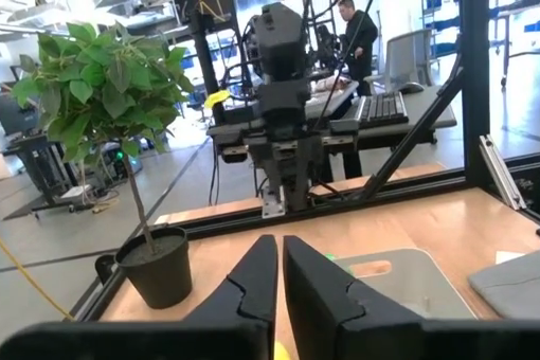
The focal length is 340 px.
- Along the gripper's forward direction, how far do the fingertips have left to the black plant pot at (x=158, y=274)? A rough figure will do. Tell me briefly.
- 348 millimetres forward.
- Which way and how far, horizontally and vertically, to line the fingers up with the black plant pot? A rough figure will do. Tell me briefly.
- You'd go 149 millimetres to the left and 236 millimetres down.
